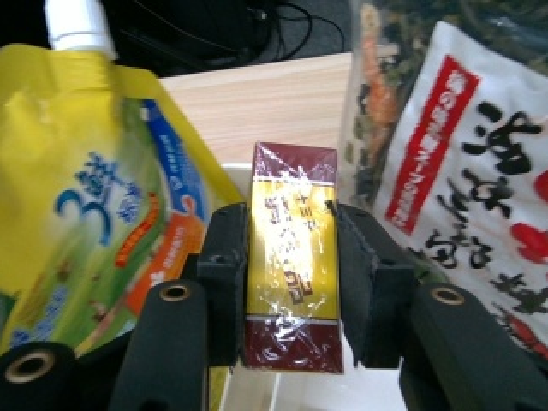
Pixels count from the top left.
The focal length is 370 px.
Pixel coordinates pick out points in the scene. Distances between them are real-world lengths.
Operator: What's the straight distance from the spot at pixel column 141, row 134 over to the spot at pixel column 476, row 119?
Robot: 11.7 centimetres
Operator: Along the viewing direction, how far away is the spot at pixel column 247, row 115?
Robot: 36.6 centimetres
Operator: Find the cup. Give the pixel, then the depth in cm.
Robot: Can't see any cup
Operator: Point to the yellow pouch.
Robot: column 60, row 213
